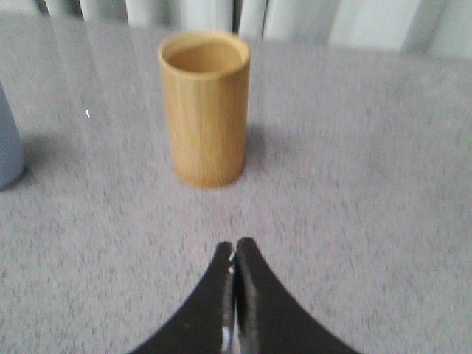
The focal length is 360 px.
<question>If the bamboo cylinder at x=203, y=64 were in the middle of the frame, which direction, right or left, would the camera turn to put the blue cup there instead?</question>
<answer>left</answer>
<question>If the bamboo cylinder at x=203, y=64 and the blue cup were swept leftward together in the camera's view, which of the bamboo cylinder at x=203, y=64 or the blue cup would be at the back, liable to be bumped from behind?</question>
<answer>the bamboo cylinder</answer>
